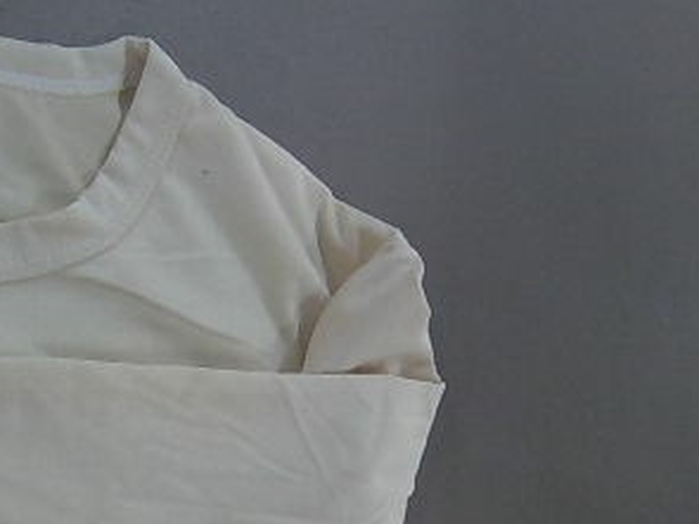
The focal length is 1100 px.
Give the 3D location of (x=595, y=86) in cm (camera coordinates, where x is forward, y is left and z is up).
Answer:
(51.7, -11.3, 8.0)

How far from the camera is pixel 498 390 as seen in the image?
1.445 feet

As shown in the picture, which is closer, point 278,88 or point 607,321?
point 278,88

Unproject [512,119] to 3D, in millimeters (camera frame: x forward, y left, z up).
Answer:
(480, -70, 60)

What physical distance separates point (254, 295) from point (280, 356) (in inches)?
0.91

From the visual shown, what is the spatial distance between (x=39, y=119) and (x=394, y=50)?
0.156 metres

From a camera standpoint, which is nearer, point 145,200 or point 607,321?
point 145,200

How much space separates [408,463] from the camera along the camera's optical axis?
1.254 ft

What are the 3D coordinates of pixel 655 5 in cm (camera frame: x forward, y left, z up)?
(55.7, -15.0, 12.5)

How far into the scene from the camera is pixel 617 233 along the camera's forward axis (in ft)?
1.654

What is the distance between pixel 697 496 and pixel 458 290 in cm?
16.0

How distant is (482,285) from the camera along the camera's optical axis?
0.448 metres

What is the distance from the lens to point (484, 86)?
0.474 meters

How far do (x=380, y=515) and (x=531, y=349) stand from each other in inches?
4.78

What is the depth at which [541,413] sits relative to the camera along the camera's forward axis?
0.452m

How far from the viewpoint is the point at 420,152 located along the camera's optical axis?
1.459 feet

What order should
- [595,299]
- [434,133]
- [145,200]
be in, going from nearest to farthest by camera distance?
[145,200] < [434,133] < [595,299]

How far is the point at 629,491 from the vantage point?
471 millimetres

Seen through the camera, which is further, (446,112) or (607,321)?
(607,321)

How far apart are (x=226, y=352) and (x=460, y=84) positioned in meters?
0.168

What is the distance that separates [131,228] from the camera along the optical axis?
1.172 feet

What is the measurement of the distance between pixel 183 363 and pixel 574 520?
0.616ft

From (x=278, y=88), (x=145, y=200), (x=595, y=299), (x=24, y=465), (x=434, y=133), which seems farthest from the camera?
(x=595, y=299)
